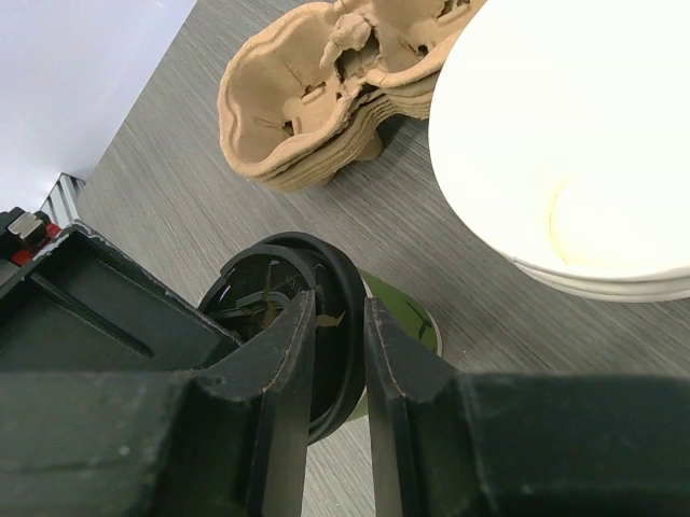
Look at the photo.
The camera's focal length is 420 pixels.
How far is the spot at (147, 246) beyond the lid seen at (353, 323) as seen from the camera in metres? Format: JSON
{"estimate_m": 0.300}
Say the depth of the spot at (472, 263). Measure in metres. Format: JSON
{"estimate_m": 0.249}
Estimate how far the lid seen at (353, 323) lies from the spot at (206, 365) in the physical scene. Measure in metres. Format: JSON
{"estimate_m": 0.060}
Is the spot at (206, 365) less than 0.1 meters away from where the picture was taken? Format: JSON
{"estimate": false}
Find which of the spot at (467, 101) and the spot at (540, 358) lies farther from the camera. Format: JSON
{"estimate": "spot at (540, 358)"}
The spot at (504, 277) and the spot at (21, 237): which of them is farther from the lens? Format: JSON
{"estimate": "spot at (504, 277)"}
